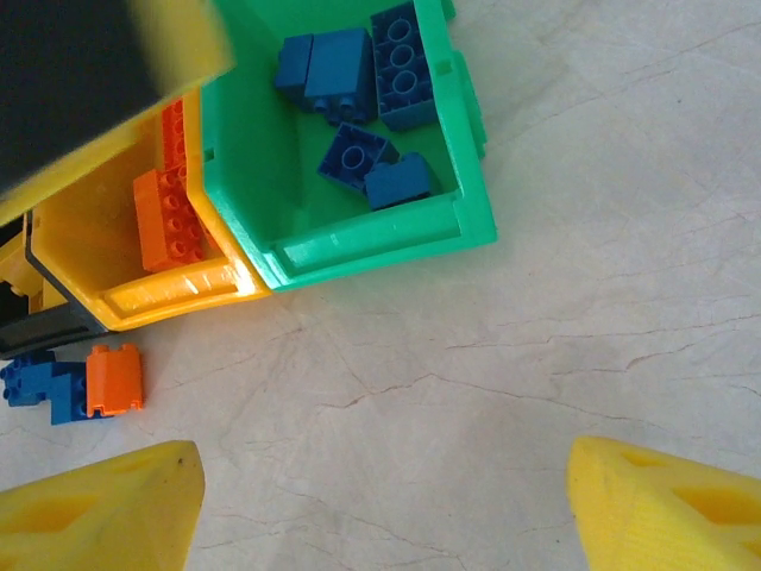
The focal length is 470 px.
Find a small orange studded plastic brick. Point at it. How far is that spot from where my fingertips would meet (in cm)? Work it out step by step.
Where the fingertips would meet: at (382, 463), depth ≈ 9.3 cm
Small orange studded plastic brick: at (114, 374), depth ≈ 29.6 cm
Forward = object depth - fingertip depth = 29.6 - 9.3 = 20.3 cm
Right of the fingertips ≈ -16.8 cm
Down from the fingertips ≈ 2.1 cm
Straight-line distance = √(forward² + right² + down²) = √(20.3² + (-16.8)² + 2.1²) = 26.4 cm
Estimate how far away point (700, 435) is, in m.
0.19
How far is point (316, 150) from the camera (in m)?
0.28
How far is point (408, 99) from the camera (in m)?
0.25
